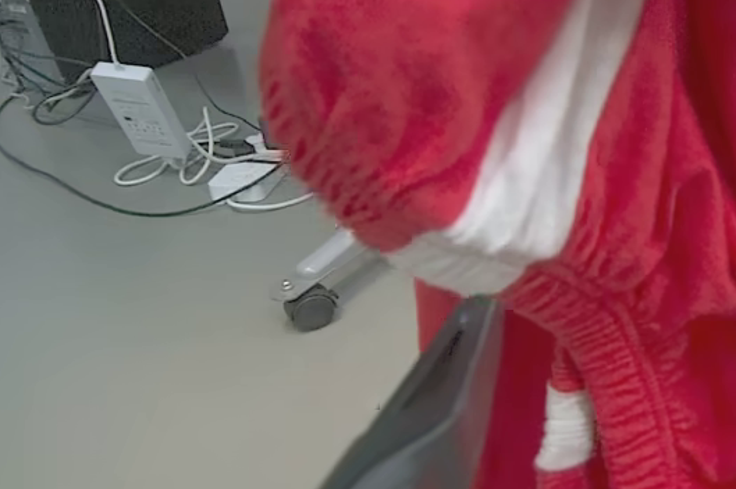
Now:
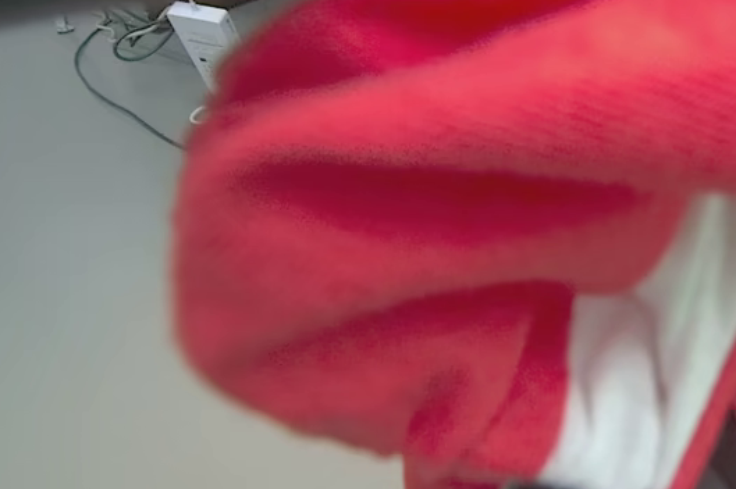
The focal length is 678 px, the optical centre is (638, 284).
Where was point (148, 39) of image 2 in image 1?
[66, 104]
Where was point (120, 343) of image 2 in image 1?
[58, 401]
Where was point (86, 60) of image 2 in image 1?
[1, 128]
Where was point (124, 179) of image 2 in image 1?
[50, 242]
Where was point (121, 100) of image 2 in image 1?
[42, 165]
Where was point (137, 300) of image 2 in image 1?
[73, 358]
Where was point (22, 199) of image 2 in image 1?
out of view
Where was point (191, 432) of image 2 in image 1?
[140, 480]
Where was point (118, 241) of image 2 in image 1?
[49, 302]
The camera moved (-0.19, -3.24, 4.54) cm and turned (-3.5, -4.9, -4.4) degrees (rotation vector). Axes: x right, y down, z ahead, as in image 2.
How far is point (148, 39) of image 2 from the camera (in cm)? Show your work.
In image 1: (66, 104)
Lens distortion: too large to triangulate
Depth by eye ≈ 153.2 cm
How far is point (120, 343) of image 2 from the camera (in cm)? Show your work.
In image 1: (58, 401)
Lens distortion: too large to triangulate
Depth by eye ≈ 79.2 cm
